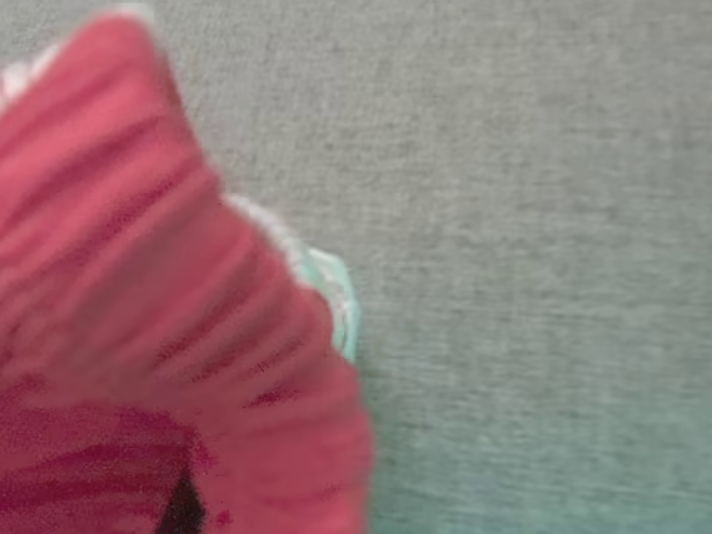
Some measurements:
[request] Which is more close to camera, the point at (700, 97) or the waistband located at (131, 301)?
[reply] The nearer one is the waistband located at (131, 301).
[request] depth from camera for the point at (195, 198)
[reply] I'd say 6.1cm.
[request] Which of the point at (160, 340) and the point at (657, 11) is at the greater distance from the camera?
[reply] The point at (657, 11) lies farther out.
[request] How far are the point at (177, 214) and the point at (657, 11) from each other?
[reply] The distance is about 13.5cm.
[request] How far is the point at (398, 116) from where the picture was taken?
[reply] That's 15.3cm.
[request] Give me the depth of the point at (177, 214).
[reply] Looks like 6.0cm.
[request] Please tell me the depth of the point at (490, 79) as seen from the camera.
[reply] Depth: 15.7cm.
